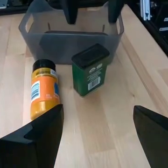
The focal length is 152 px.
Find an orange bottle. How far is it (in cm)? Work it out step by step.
Position in the image: (43, 91)
Edge pixels: (31, 89), (59, 89)
Apparent size = 59 - 31 = 28 px
Actual size ≈ 4.6 cm
Distance = focal length × actual size / apparent size = 152 × 4.6 / 28 = 25.0 cm
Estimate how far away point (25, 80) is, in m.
0.316
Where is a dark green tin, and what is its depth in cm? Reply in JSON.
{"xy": [89, 68], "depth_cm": 24.3}
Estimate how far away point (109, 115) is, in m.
0.268
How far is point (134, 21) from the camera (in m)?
0.457
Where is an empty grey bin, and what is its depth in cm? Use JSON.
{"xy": [71, 37], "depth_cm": 27.9}
